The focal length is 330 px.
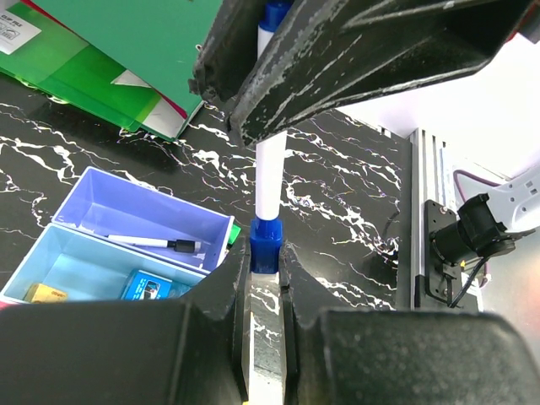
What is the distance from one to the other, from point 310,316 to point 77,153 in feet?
1.502

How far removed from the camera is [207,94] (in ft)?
0.313

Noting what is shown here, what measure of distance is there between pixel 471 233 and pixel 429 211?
0.123 metres

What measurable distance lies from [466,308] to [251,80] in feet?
1.962

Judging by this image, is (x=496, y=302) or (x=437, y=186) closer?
(x=496, y=302)

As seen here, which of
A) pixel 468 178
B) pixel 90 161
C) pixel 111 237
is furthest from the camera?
pixel 468 178

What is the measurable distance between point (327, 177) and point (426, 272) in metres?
0.227

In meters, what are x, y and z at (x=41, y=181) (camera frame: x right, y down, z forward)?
(-0.278, -0.029, 0.394)

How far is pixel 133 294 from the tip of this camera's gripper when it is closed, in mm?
213

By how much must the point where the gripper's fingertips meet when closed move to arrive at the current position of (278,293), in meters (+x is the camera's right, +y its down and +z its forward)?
(0.011, 0.097, 0.287)

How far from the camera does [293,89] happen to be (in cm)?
8.0

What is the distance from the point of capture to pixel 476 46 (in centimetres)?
9.5

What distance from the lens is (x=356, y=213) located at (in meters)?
0.560

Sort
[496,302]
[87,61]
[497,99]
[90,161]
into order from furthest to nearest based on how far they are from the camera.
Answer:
[497,99]
[496,302]
[87,61]
[90,161]

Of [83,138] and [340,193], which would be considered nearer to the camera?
[83,138]

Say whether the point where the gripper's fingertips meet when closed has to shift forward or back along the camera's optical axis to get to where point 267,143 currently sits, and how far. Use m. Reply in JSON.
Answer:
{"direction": "back", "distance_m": 0.039}

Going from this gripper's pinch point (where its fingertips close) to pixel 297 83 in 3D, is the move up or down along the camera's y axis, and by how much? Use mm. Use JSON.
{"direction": "up", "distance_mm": 49}

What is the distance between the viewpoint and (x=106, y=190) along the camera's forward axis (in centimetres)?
37.9

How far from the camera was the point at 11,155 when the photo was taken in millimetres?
396

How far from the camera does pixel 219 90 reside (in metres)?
0.096

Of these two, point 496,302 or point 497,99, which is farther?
point 497,99

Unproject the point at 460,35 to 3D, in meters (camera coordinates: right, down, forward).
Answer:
(0.056, -0.050, 0.096)

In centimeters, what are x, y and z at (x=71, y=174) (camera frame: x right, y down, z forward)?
(-25.3, -4.0, 41.2)

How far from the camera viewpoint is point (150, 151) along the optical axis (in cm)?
47.1

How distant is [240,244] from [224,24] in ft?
0.268

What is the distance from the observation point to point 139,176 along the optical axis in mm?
446

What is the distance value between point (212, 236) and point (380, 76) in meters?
0.351
